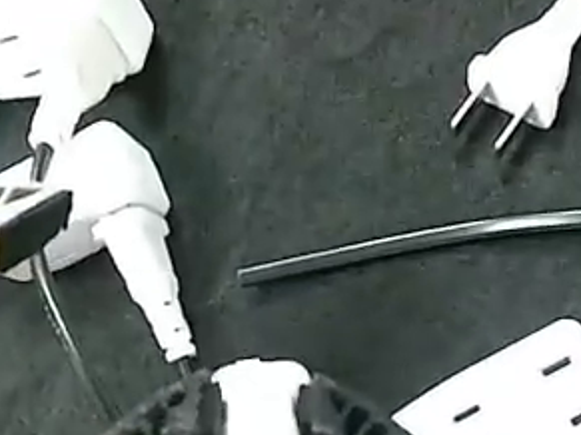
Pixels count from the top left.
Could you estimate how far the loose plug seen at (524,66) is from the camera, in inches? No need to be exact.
9

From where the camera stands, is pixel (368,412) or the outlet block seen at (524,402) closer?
pixel (368,412)

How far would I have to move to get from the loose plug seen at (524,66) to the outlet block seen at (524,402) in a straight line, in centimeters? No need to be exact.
8

